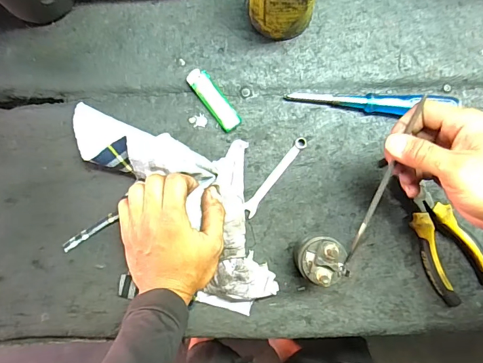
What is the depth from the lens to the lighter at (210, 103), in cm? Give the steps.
Edges: (191, 71), (235, 128)
True size parallel to the image plane ≈ 8.4 cm
Apparent size = sqrt((235 - 191)^2 + (128 - 71)^2) = 72 px
Focal length ≈ 370 px
Distance = focal length * true size / apparent size = 370 * 8.4 / 72 = 43.2 cm
